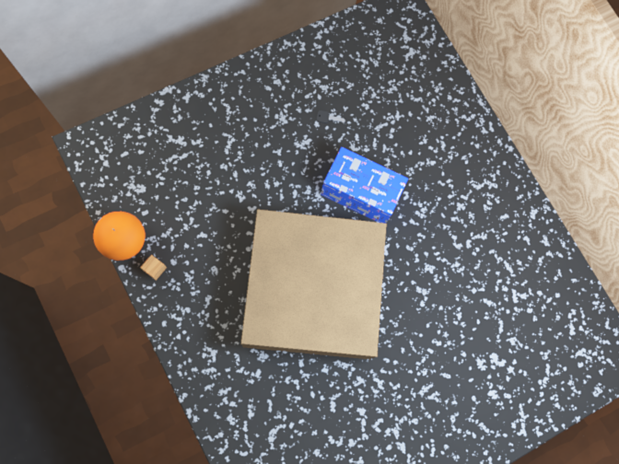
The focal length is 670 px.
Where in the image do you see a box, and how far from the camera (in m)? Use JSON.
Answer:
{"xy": [363, 186], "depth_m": 1.134}

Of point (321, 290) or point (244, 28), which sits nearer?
point (321, 290)

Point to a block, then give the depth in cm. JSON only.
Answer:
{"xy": [153, 267], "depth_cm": 112.5}

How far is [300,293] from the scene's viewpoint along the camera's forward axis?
1073mm

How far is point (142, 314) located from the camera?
1134 millimetres

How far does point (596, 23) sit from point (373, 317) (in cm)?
54.0

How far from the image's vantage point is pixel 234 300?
3.764 ft

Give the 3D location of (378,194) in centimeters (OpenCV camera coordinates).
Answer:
(11.7, -6.4, 113.2)

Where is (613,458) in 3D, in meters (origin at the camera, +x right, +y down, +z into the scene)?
(0.888, 0.665, 1.918)

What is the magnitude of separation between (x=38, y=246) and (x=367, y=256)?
1252 millimetres

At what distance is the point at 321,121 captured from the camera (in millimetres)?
1232

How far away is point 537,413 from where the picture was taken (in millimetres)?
1129

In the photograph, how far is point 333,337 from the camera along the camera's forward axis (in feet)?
3.473

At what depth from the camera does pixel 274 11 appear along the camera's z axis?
1.544m

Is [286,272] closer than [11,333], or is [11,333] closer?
[286,272]

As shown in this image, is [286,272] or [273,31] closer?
[286,272]

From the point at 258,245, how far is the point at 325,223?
117 millimetres

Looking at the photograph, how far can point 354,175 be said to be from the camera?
1138 millimetres

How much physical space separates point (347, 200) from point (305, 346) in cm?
27.0
